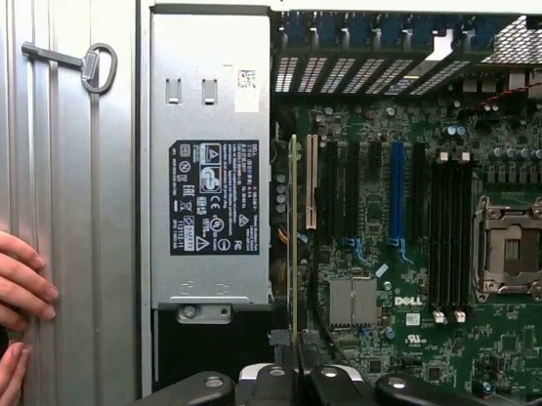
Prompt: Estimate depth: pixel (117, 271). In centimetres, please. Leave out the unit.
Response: 37.8

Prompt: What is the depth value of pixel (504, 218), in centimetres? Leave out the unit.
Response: 36.4

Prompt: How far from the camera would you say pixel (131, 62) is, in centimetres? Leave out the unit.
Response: 37.5

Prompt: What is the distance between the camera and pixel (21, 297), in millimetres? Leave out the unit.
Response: 352

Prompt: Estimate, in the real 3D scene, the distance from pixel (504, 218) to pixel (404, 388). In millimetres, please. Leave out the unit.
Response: 331

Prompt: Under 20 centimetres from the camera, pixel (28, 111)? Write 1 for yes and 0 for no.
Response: 0

